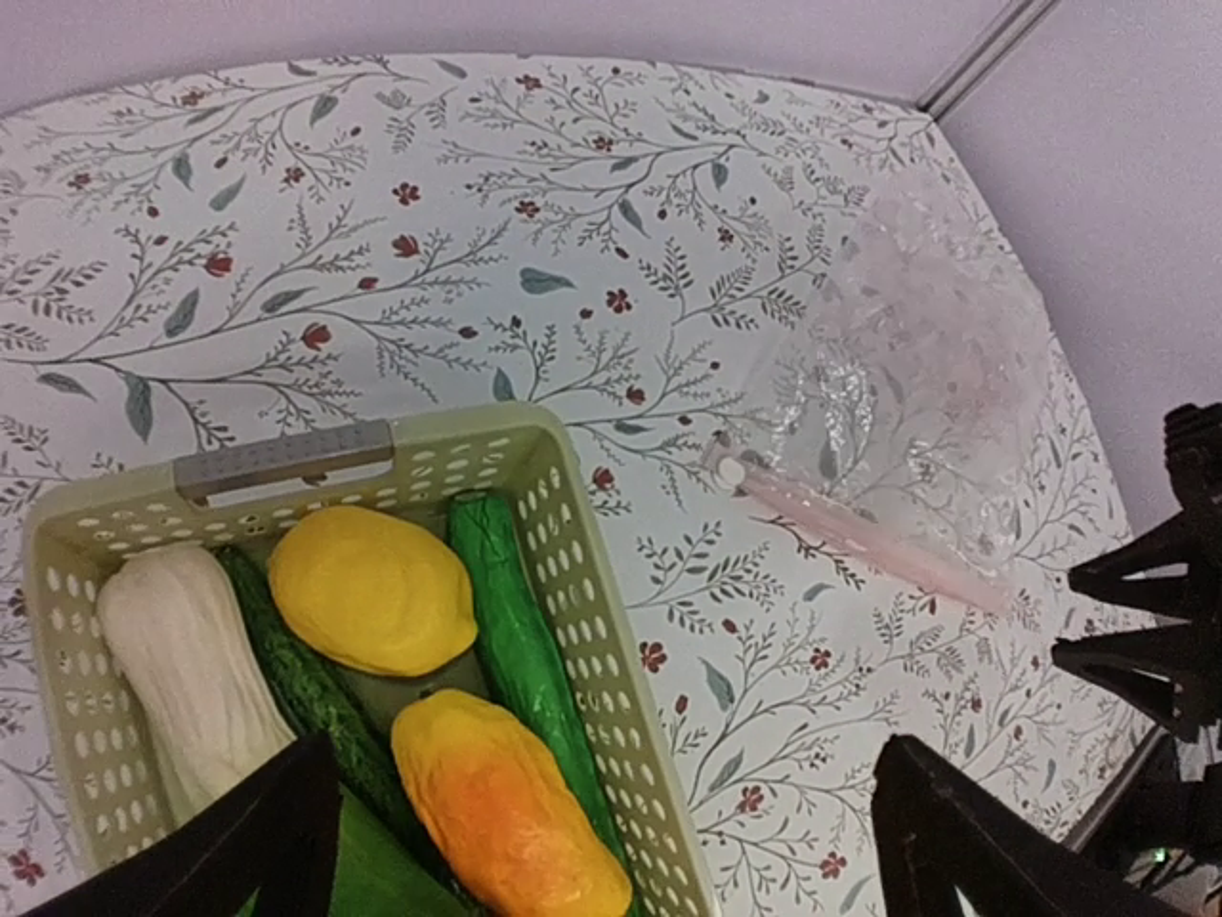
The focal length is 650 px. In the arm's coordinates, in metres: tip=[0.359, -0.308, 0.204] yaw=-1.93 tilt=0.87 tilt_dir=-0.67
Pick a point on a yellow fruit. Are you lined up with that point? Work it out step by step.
Yellow fruit: at (367, 583)
Spot straight below the gripper: (473, 726)
Gap right in the picture ≈ -0.041 m
Gap up in the picture ≈ 0.049 m
Picture right, in the arm's axes = (cos(yaw), sin(yaw)) = (cos(-1.93), sin(-1.93)) = (-0.352, -0.936)
Picture up, in the arm's axes = (-sin(yaw), cos(yaw)) = (0.936, -0.352)
Move = gap right × picture right + gap up × picture up = -0.041 × (-0.352, -0.936) + 0.049 × (0.936, -0.352) = (0.060, 0.021) m
New position = tip + move = (0.359, -0.308) + (0.060, 0.021) = (0.419, -0.287) m
Length of the move = √(0.060² + 0.021²) = 0.064 m
Lined up (within 0.02 m)? 0.064 ≥ 0.02, so no
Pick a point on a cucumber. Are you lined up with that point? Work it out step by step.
Cucumber: at (516, 644)
Spot straight below the gripper: (473, 726)
Gap right in the picture ≈ 0.021 m
Gap up in the picture ≈ 0.032 m
Picture right, in the arm's axes = (cos(yaw), sin(yaw)) = (cos(-1.93), sin(-1.93)) = (-0.352, -0.936)
Picture up, in the arm's axes = (-sin(yaw), cos(yaw)) = (0.936, -0.352)
Move = gap right × picture right + gap up × picture up = 0.021 × (-0.352, -0.936) + 0.032 × (0.936, -0.352) = (0.023, -0.031) m
New position = tip + move = (0.359, -0.308) + (0.023, -0.031) = (0.382, -0.339) m
Length of the move = √(0.023² + (-0.031)²) = 0.039 m
Lined up (within 0.02 m)? 0.039 ≥ 0.02, so no
